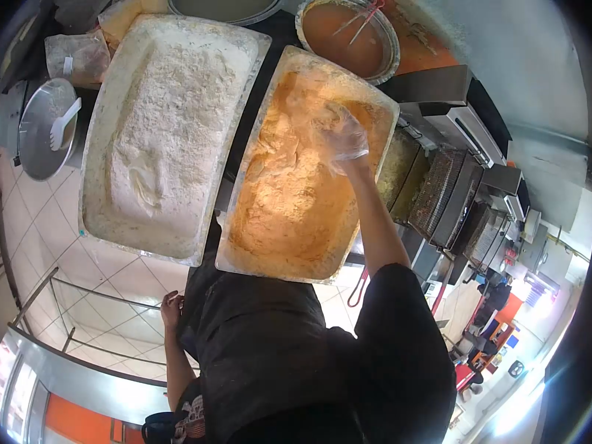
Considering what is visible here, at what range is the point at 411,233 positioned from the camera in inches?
34.47

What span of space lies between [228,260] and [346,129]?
14.92 inches

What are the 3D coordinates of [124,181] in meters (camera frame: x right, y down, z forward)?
(-0.404, -0.101, 0.421)

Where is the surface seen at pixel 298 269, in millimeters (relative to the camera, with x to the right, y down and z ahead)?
(8, 126, 600)

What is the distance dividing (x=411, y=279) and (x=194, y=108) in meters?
0.570

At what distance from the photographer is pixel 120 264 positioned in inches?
46.03

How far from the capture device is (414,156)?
0.754 m

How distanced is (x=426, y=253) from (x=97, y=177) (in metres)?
1.171

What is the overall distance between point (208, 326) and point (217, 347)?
0.089 m

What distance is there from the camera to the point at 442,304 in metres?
2.658

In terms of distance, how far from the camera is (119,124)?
37.2 cm

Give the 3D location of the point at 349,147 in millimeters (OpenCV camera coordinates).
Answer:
(104, -145, 422)

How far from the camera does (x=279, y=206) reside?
0.609 m

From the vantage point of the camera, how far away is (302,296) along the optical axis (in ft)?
1.701

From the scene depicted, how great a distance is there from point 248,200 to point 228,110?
0.777 ft

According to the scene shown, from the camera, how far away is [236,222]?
0.571m

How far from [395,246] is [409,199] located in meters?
0.521

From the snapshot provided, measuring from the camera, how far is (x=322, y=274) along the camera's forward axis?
60.8 cm
